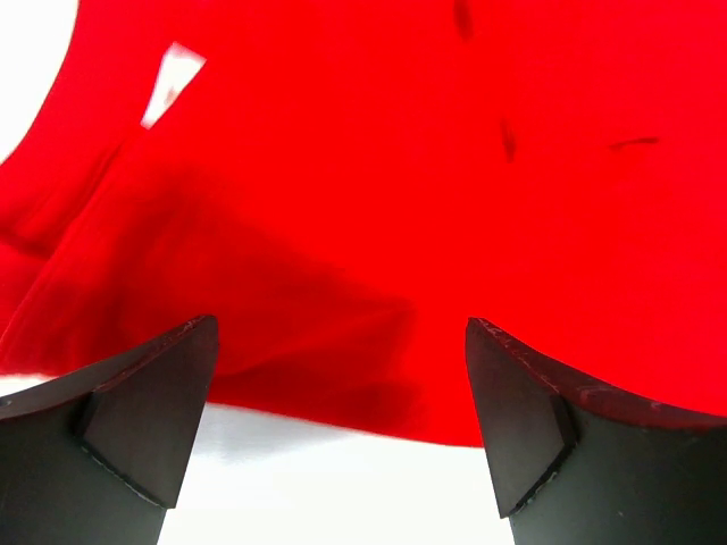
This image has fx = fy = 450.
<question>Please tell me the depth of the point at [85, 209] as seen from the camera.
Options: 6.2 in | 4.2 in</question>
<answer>6.2 in</answer>
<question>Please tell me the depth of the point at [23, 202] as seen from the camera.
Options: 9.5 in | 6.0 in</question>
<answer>6.0 in</answer>
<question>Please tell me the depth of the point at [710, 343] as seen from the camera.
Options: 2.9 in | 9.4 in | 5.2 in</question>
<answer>9.4 in</answer>
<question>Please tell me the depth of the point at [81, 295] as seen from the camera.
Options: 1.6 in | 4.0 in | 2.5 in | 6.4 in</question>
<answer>6.4 in</answer>
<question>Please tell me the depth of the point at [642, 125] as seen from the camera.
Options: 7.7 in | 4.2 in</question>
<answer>7.7 in</answer>
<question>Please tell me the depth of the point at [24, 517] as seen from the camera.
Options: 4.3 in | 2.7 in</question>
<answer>2.7 in</answer>
